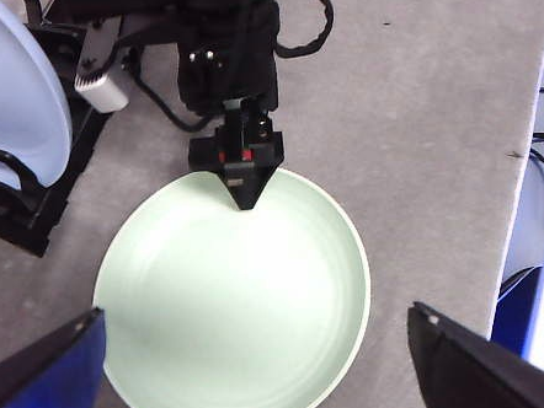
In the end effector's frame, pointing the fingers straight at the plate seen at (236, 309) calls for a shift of 15 millimeters left and 139 millimeters down.
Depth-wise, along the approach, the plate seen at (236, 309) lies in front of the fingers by 243 millimeters.
